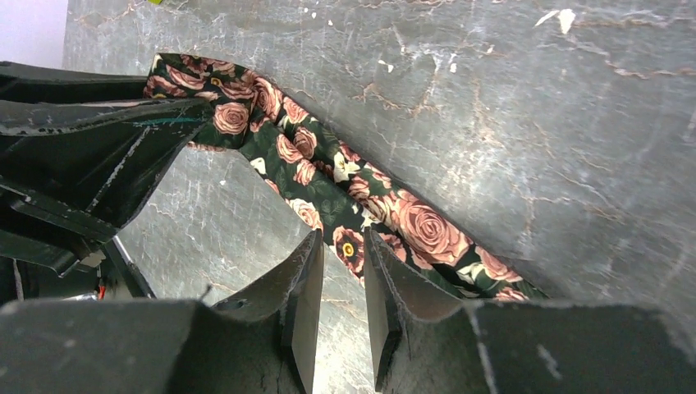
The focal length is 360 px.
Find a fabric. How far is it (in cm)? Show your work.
Position in the image: (336, 190)
Endpoints: (310, 227), (362, 159)
Span in the image = sqrt((362 - 310)^2 + (227 - 159)^2) = 86 px
True span: about 4.7 cm
Distance from the camera = focal length * true span / span in the image = 360 * 4.7 / 86 = 19.7 cm
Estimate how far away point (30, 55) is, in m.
0.48
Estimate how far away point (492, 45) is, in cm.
14.2
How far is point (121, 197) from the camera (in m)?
0.17
